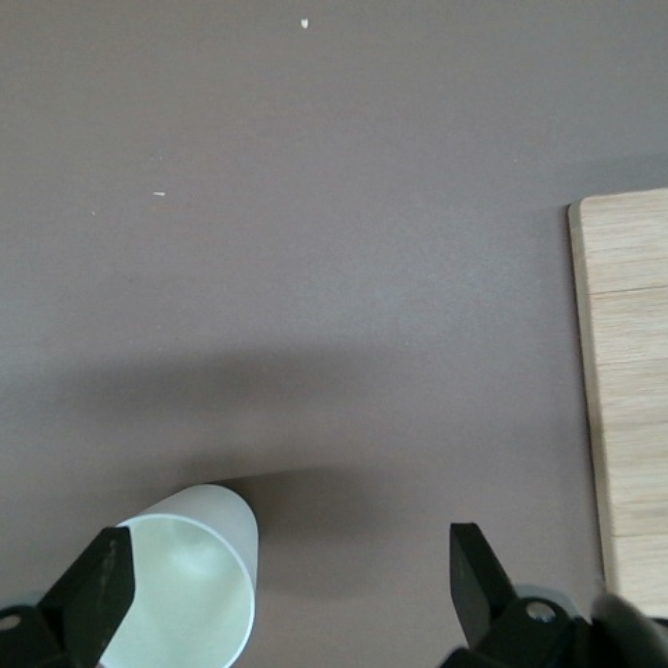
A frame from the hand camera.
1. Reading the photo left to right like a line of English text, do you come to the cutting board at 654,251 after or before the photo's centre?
After
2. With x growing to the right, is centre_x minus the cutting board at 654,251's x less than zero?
Yes
